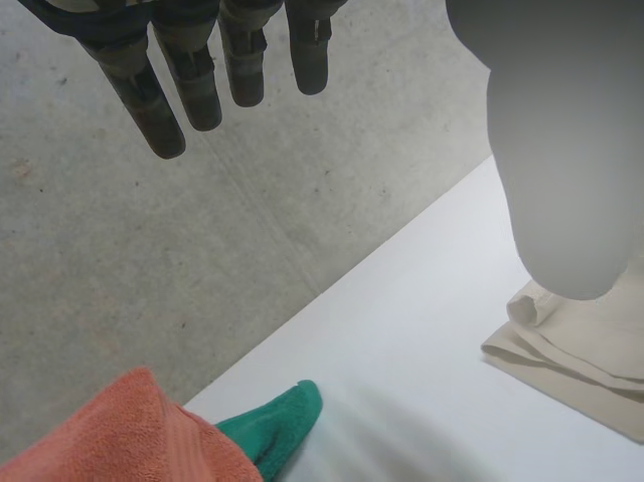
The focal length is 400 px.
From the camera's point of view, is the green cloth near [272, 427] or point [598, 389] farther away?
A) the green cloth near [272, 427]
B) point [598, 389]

A

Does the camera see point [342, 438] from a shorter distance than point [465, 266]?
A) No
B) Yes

B

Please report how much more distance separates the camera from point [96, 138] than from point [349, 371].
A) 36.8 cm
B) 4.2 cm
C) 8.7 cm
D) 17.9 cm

D

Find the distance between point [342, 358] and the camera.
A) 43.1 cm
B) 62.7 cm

A

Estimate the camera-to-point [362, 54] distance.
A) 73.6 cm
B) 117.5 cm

A

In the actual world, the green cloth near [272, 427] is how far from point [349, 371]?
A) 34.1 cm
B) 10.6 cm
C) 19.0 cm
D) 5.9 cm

B

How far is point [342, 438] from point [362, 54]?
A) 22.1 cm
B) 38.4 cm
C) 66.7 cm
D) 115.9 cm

C

